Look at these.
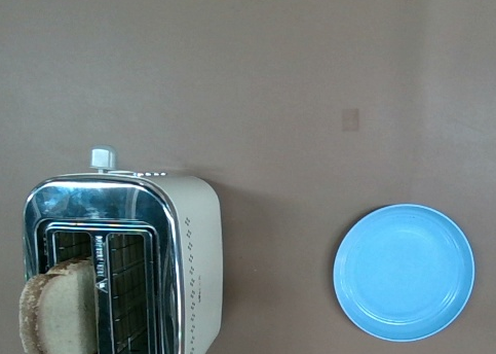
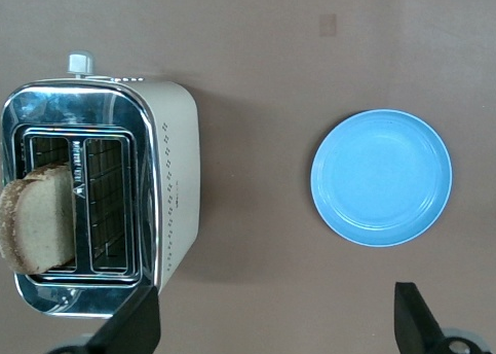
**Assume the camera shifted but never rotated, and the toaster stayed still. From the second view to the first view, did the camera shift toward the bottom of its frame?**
no

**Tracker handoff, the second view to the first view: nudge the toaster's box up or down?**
down

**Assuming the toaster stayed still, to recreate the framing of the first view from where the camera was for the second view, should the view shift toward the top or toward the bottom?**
toward the top

